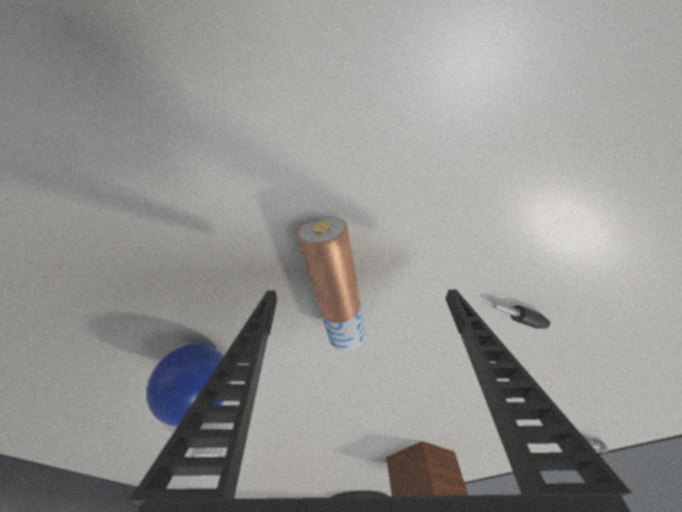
**What's farther from the viewpoint: the battery at (334, 280) or the bolt at (598, 444)? Answer in JSON.**
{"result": "bolt"}

**Say which is nearer to the lens: the surface at (445, 365) or the block at (425, 472). Answer in JSON.**
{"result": "surface at (445, 365)"}

**What's the camera depth reading for the surface at (124, 447), in centimetres? Answer in JSON.**
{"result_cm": 26.1}

**whats closer to the camera the plug at (524, 316) or the surface at (75, 233)
Answer in JSON.**
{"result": "surface at (75, 233)"}

**From the camera's viewpoint, is the ball at (180, 381) closer in than the surface at (82, 332)? Answer in JSON.**
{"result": true}

**Estimate the true distance between the plug at (524, 316) and the bolt at (598, 444). Report lengths in centimetres. Answer in JSON.**
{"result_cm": 25.3}

